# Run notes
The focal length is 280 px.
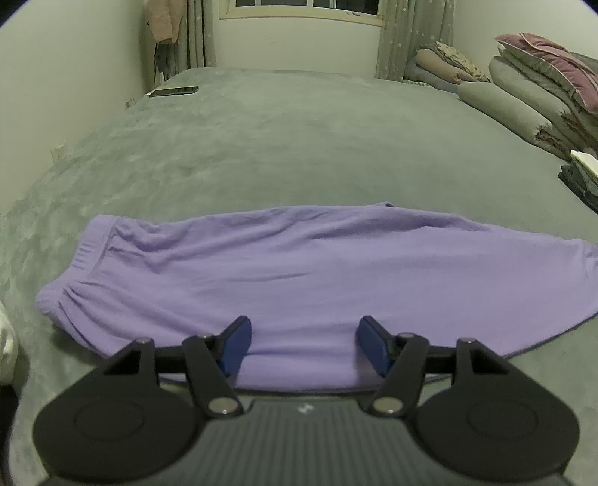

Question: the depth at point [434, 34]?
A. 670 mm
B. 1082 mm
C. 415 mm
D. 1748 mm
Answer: D. 1748 mm

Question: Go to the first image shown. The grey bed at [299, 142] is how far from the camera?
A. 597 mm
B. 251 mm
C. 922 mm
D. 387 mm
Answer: D. 387 mm

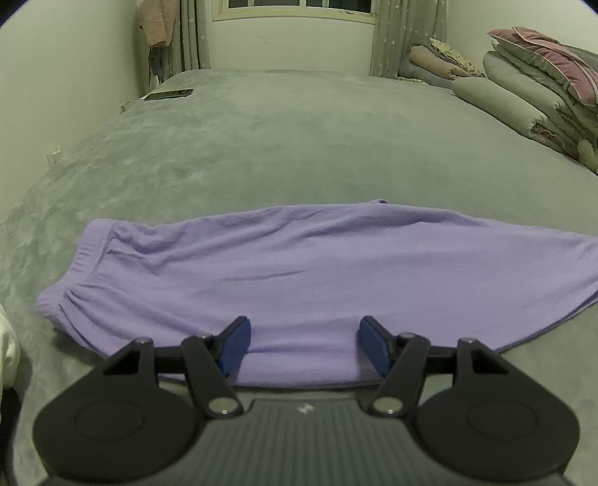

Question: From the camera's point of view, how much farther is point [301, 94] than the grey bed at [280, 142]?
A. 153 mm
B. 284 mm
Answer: B. 284 mm

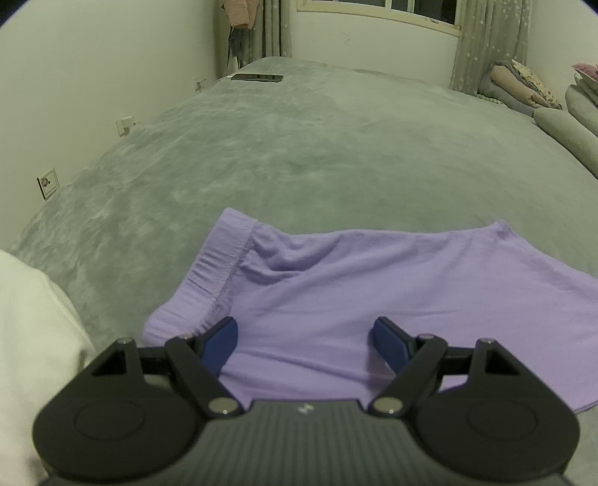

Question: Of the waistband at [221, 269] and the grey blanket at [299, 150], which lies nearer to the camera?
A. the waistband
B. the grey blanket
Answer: A. the waistband

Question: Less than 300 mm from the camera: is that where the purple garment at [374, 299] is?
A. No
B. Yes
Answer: B. Yes

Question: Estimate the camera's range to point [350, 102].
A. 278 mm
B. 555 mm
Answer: B. 555 mm

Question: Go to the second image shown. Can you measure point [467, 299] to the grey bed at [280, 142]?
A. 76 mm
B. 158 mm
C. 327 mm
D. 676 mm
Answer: C. 327 mm

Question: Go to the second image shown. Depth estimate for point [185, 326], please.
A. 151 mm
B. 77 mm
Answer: A. 151 mm

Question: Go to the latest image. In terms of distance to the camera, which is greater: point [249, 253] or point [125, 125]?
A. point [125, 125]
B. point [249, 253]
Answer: A. point [125, 125]

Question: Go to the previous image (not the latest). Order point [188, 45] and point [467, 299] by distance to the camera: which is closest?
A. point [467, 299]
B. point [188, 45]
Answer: A. point [467, 299]

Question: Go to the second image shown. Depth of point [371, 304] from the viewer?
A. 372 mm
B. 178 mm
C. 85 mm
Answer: B. 178 mm

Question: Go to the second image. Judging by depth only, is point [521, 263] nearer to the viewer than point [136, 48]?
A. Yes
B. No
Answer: A. Yes

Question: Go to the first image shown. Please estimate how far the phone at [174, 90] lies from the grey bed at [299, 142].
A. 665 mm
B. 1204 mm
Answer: A. 665 mm

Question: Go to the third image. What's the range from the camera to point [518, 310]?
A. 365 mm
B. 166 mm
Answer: B. 166 mm

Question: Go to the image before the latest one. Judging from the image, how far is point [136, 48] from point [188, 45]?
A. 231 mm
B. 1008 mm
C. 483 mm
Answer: C. 483 mm

